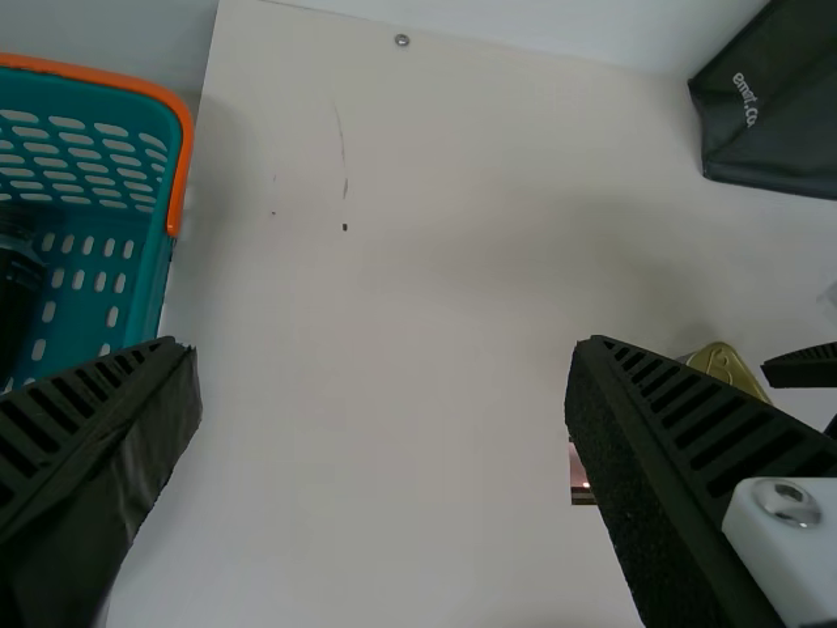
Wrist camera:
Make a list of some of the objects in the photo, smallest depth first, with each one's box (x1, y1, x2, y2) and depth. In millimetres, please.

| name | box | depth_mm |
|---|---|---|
| teal plastic basket | [0, 67, 184, 390] | 448 |
| black bottle | [0, 203, 46, 386] | 454 |
| black pouch | [689, 0, 837, 199] | 457 |

